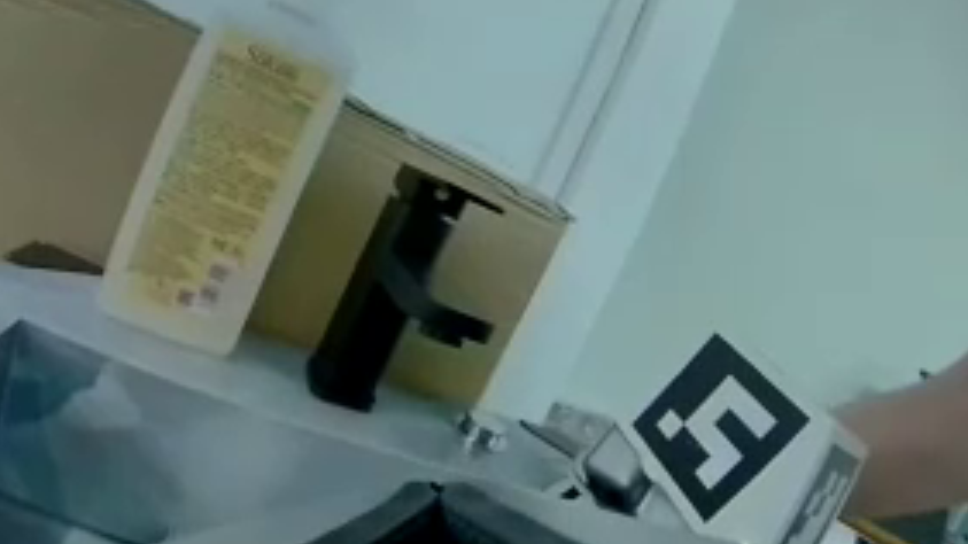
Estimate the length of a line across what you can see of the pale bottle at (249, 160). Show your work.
Physical span ≈ 9.5 cm
Endpoints: (163, 122), (305, 185)
Span in pixels = √((305 − 163)² + (185 − 122)²) = 155 px
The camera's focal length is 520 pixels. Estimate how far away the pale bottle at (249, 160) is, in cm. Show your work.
Distance = focal length × physical span / span in pixels = 520 × 9.5 / 155 = 31.9 cm
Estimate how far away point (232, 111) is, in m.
0.294
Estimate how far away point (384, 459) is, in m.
0.322
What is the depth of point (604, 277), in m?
0.516
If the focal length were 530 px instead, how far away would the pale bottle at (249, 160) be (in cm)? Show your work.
Distance = focal length × physical span / span in pixels = 530 × 9.5 / 155 = 32.5 cm
